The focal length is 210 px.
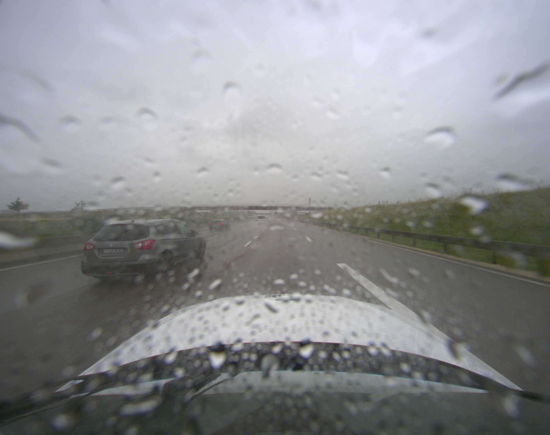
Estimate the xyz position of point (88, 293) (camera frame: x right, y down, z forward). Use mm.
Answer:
(-2938, 1166, 3174)

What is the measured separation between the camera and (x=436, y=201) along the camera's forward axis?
18.4m

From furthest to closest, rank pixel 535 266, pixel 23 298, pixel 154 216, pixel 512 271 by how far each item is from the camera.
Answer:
pixel 154 216 > pixel 535 266 > pixel 512 271 > pixel 23 298

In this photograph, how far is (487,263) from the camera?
261 inches

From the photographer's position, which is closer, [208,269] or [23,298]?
[23,298]

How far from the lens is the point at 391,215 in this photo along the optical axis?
22.1 metres

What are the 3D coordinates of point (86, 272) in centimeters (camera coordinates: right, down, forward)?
(-300, 86, 321)

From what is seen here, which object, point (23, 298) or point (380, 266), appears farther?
point (380, 266)

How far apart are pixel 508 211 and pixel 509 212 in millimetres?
262

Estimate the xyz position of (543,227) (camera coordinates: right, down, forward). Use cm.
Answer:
(1135, 48, 883)

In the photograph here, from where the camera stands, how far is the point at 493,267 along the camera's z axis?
5.97 metres

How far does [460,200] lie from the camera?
15.3 metres

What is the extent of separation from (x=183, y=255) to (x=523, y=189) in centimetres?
1843

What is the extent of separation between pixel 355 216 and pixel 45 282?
109 ft

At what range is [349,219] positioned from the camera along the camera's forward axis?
110ft

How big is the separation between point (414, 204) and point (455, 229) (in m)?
8.86

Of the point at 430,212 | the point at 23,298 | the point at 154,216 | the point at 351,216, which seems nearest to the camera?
the point at 23,298

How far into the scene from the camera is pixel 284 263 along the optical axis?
670cm

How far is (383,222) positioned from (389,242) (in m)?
11.7

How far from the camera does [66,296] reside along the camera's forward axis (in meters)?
2.97

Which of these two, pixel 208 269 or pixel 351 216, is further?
pixel 351 216

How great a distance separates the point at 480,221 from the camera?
1189 centimetres

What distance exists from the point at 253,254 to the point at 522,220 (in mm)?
12850
